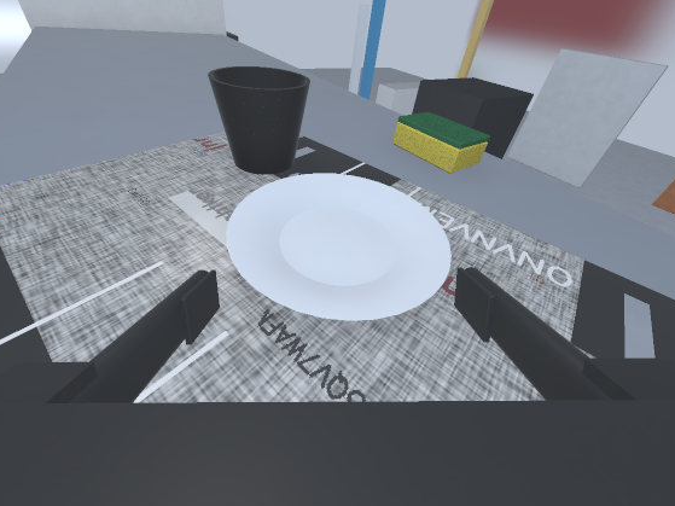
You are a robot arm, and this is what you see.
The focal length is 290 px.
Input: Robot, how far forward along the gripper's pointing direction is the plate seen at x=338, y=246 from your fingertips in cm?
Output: 6.2 centimetres
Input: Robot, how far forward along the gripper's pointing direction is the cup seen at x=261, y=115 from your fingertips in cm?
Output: 11.6 centimetres
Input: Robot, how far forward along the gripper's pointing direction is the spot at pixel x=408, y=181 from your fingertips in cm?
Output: 16.5 centimetres
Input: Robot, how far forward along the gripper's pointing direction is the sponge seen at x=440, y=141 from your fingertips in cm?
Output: 19.5 centimetres
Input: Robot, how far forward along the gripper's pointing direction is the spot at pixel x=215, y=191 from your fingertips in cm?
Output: 11.4 centimetres
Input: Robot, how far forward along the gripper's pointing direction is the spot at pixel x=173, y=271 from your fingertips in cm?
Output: 3.5 centimetres
